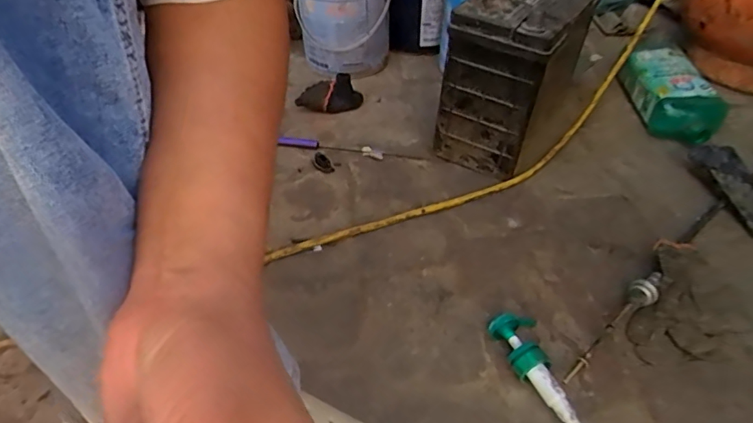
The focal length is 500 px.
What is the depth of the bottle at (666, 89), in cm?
76.5
